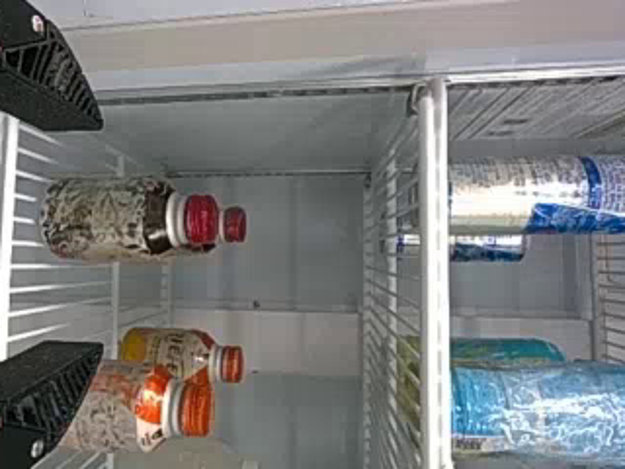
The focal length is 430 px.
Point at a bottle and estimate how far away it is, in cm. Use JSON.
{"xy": [202, 362], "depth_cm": 43.3}
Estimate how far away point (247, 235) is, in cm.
61.3
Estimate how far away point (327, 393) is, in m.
0.570
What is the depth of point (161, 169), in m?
0.559
